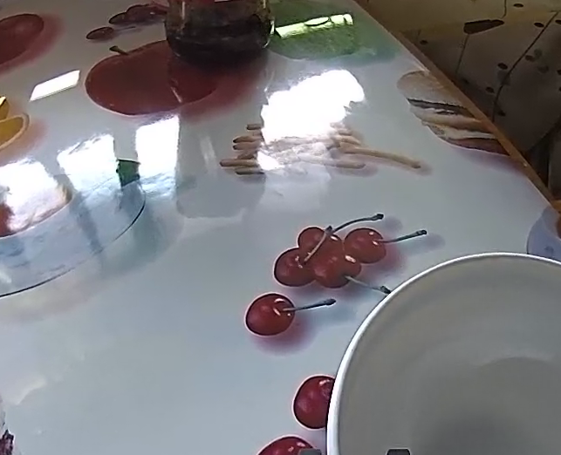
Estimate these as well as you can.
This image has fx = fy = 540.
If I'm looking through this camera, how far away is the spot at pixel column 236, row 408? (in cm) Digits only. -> 17.4
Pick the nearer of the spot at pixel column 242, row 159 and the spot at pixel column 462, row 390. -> spot at pixel column 462, row 390
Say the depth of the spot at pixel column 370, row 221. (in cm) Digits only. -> 23.0
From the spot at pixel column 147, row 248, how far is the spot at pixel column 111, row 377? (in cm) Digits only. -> 5.9
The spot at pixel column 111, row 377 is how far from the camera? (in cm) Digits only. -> 18.1
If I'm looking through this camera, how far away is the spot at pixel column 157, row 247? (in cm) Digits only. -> 21.9
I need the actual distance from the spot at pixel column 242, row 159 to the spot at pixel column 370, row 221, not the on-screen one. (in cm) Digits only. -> 6.9
